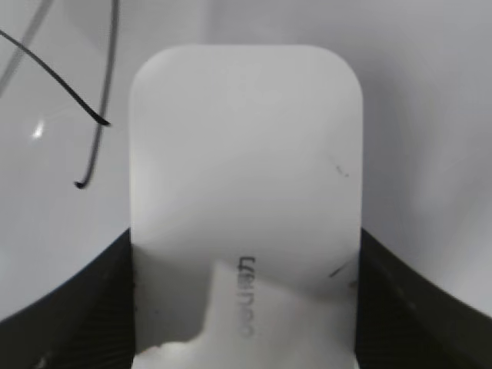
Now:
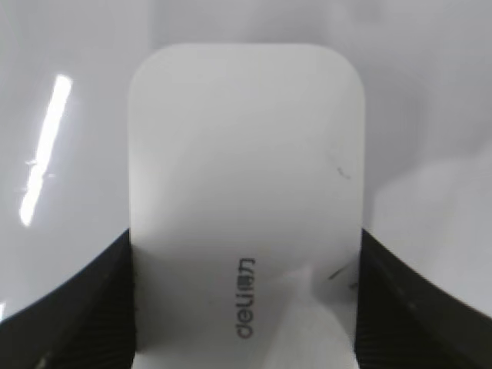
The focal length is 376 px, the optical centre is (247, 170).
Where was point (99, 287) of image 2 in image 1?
on the gripper
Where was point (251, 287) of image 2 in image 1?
moved
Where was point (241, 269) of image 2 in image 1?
moved
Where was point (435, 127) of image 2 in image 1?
out of view
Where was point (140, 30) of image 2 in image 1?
out of view
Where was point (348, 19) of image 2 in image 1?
out of view
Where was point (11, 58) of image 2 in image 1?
out of view
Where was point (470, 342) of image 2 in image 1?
on the gripper
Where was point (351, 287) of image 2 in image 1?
moved
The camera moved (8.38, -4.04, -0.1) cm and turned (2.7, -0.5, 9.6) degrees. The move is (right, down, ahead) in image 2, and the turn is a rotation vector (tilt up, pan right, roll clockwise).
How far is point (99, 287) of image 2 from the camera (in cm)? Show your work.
In image 1: it moves with the camera, so can't triangulate
Depth by eye ≈ 8.1 cm
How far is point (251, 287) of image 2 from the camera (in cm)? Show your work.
In image 1: it moved, so can't triangulate
Depth by eye ≈ 9.9 cm
